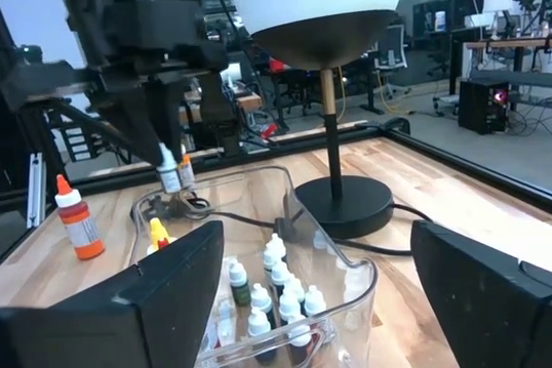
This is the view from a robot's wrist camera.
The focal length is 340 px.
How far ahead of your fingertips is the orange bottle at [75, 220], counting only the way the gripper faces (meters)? 0.298 m
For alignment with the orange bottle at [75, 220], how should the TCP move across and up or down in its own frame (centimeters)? 30.3 cm to the left; 14.3 cm down
